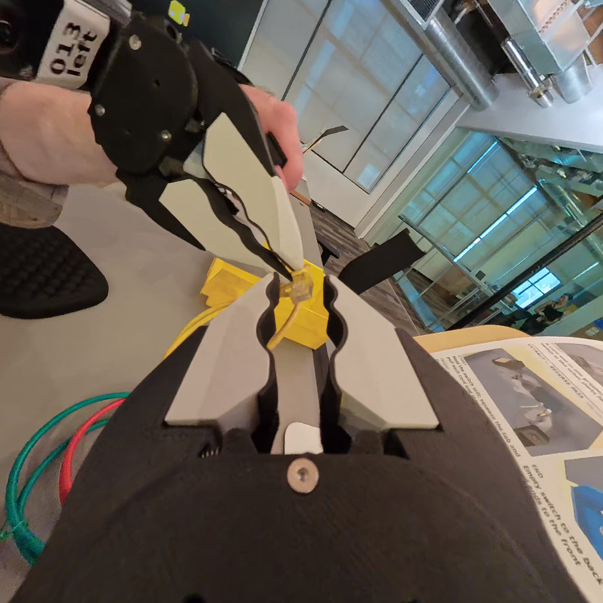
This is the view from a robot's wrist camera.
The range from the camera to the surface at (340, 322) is 0.10 m.
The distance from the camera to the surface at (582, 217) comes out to 4.34 m.
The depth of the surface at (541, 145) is 3.59 m.
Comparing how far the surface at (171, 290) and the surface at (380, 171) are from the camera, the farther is the surface at (380, 171).
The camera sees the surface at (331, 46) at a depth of 3.83 m.
